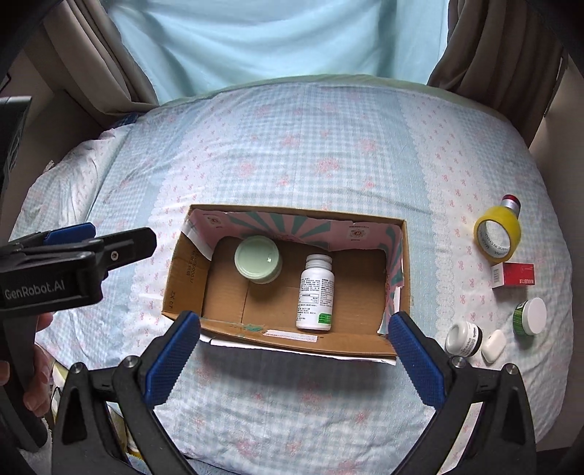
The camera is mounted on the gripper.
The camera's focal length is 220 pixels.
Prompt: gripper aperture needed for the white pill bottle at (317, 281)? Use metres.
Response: ~0.047 metres

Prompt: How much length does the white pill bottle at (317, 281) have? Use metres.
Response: ~0.105 metres

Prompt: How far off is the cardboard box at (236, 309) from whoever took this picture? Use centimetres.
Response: ~34.7 centimetres

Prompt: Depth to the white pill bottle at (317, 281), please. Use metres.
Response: ~0.302 metres

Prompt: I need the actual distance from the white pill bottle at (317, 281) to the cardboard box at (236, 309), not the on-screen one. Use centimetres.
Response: ~14.3 centimetres

